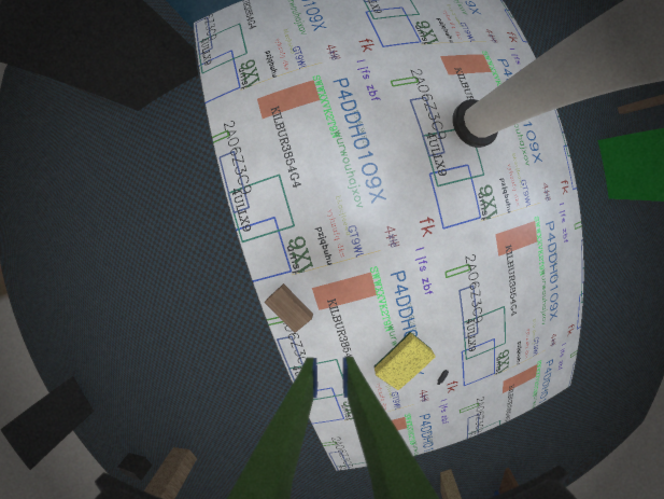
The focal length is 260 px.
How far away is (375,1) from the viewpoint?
0.365 m

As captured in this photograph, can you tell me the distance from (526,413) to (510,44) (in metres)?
2.308

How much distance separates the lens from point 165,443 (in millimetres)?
1592

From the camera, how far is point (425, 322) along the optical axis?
46.3cm

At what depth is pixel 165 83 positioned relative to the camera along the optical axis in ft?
3.454

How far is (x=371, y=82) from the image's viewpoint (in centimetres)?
39.9

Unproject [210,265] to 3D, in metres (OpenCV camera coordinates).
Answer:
(-0.640, 0.086, 1.293)

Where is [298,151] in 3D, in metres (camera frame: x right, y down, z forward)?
(-0.056, -0.165, 0.424)

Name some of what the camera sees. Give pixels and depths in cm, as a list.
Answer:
- sponge [404, 361]: 44.3 cm
- plug [442, 376]: 47.2 cm
- block [288, 308]: 44.0 cm

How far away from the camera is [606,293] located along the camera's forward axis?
122.2 centimetres

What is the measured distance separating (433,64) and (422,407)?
70.7cm

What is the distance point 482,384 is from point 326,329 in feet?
1.276

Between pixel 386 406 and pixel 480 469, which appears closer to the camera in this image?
pixel 386 406

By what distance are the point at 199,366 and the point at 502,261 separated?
5.463 ft

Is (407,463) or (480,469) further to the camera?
(480,469)

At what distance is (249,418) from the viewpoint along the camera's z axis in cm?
145.4

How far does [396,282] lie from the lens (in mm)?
453
